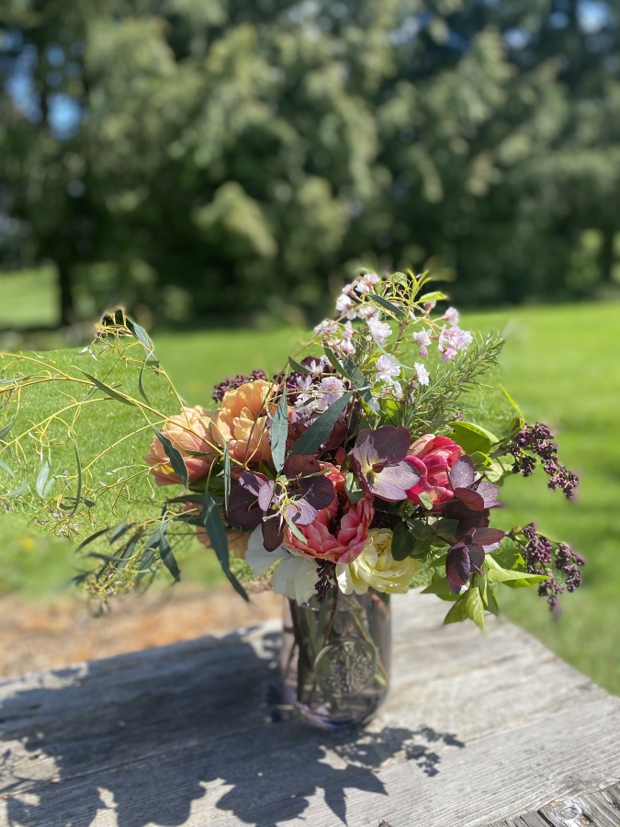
Let me know the depth of the point at x=500, y=652. about 45.5 in
Which is farther out, the point at x=210, y=658 or the glass vase @ x=336, y=656? the point at x=210, y=658
Estimate the real-world distance between the point at x=326, y=671 and the green leaf @ x=219, y=539. about 9.7 in
Give the depth of the dark berry sprig @ x=544, y=560 relative to the camera. about 34.2 in
Please report the distance between the lens and the burgundy hellebore @ x=274, y=492. about 32.2 in
please estimate depth for the green leaf @ x=219, y=539 about 31.3 in
distance from camera to the point at x=326, y=671? about 38.3 in
